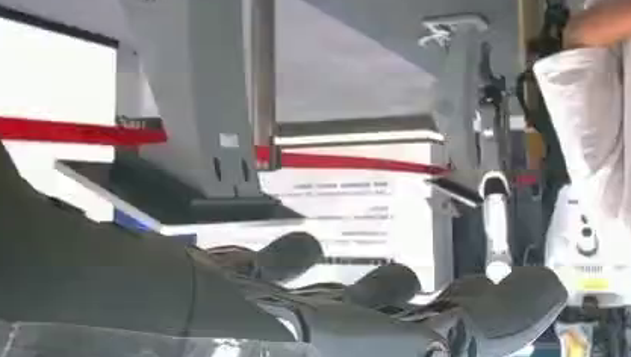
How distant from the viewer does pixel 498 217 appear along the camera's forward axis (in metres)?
2.065

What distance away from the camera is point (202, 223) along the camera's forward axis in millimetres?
1274

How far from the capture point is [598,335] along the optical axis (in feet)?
6.633

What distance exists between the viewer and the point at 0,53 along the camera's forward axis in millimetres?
3070

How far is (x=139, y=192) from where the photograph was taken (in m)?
1.302

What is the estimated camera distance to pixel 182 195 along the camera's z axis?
1.331 meters

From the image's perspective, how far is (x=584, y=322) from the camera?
6.245ft

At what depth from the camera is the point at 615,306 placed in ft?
6.476
